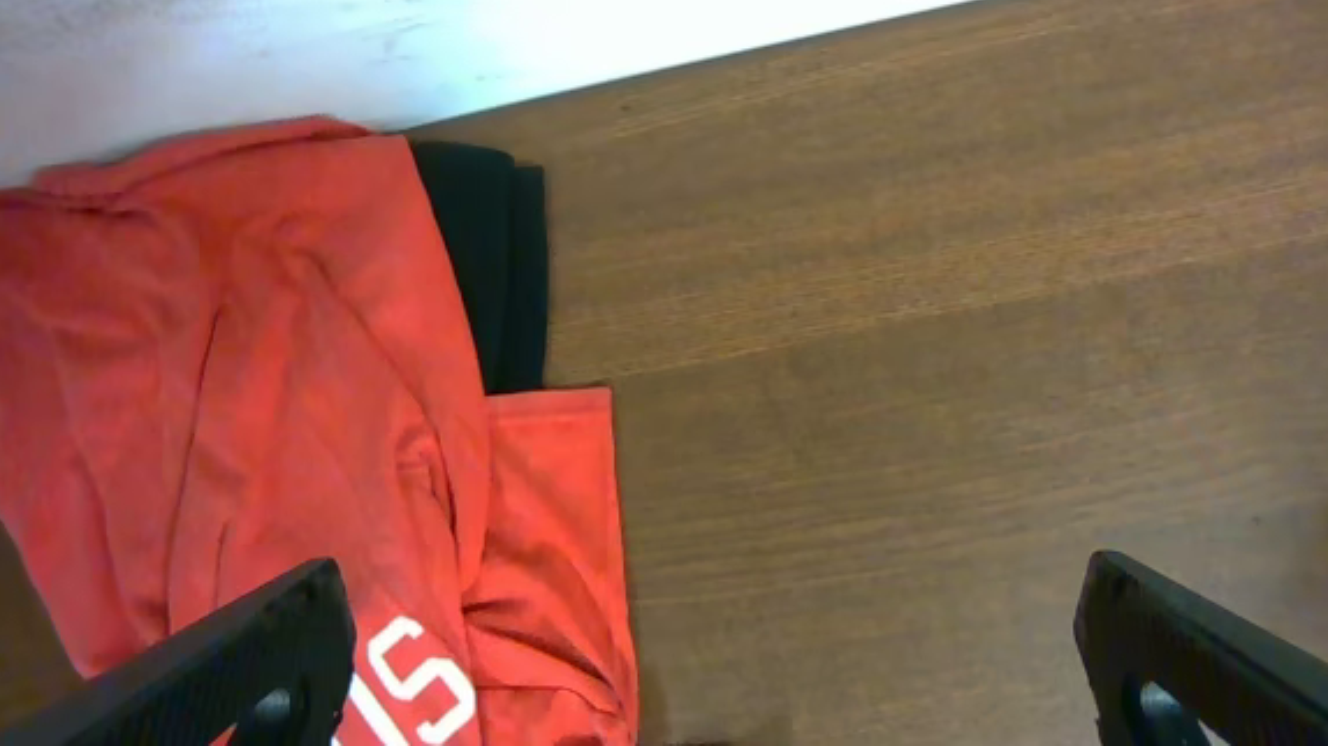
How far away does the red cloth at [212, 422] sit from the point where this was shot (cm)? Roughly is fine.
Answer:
34 cm
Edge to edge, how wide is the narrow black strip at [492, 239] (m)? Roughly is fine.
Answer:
0.05 m
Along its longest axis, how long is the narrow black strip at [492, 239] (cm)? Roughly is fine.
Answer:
12 cm
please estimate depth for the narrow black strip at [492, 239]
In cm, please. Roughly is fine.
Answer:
36 cm
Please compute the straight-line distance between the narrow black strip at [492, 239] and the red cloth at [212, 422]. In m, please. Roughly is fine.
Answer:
0.15 m
